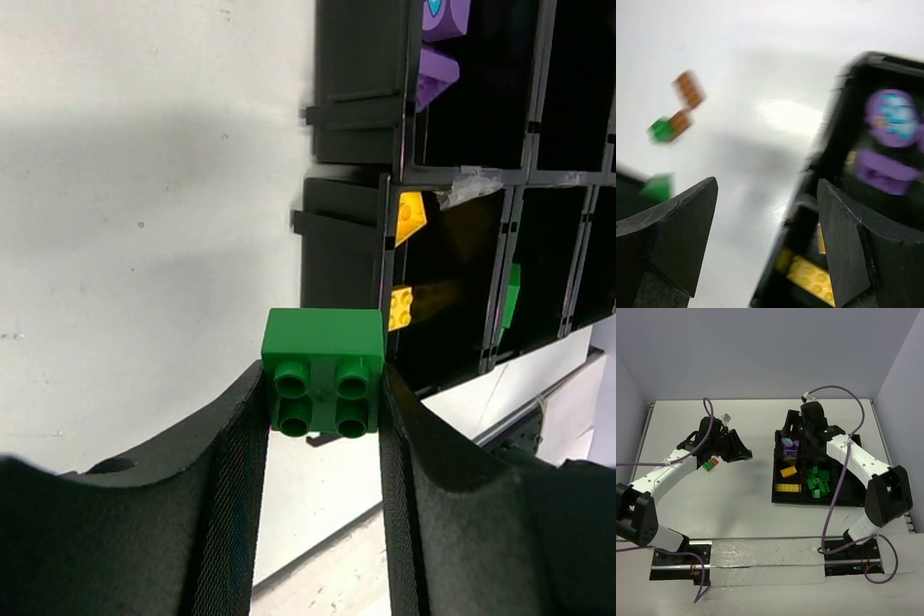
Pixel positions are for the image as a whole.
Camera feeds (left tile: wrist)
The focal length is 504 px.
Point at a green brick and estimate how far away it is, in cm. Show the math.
Position in the image: (322, 373)
Edges: (322, 308), (322, 433)
Apparent span = 433 − 308 = 125 px
Actual span ≈ 3.4 cm
Depth = focal length × actual span / apparent span = 504 × 3.4 / 125 = 13.7 cm
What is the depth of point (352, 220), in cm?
26.9
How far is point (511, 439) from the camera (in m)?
0.585
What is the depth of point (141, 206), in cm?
24.3
